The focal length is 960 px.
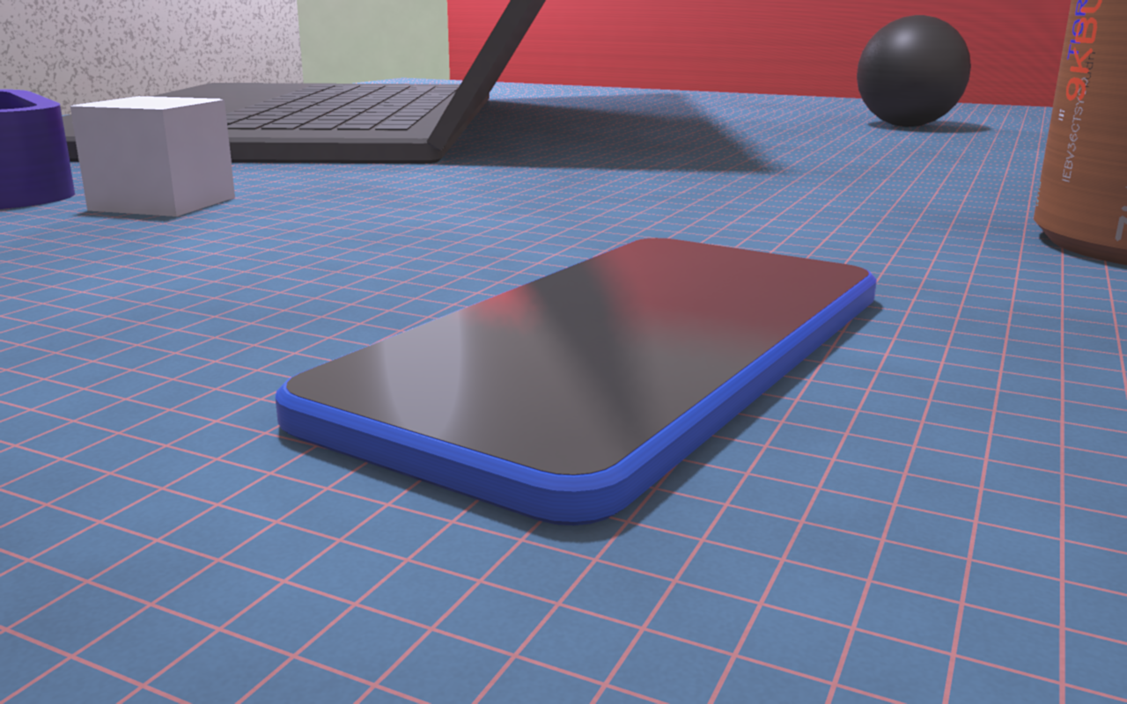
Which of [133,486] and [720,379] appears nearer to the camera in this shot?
[133,486]

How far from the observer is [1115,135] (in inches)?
10.90

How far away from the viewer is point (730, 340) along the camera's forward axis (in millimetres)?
196

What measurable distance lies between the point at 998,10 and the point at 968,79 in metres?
0.299

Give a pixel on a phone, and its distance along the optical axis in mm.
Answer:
(578, 375), 177 mm

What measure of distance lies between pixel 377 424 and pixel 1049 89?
0.835 metres

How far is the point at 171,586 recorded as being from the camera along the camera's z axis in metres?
0.127

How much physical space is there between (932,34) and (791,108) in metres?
0.152

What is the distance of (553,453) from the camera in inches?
5.77

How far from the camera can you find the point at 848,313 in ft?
0.748

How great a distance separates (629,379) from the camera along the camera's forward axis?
0.576 ft

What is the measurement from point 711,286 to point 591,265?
0.035 metres

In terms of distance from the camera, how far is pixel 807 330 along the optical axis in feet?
0.676

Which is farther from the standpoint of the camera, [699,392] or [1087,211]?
[1087,211]

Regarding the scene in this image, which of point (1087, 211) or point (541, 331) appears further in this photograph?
point (1087, 211)

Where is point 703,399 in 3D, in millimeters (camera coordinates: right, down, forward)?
(24, 8, 167)

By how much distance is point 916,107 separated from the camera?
580mm

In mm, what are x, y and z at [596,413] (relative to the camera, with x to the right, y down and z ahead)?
(6, 10, 161)

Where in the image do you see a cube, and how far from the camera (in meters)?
(153, 154), 0.338 meters
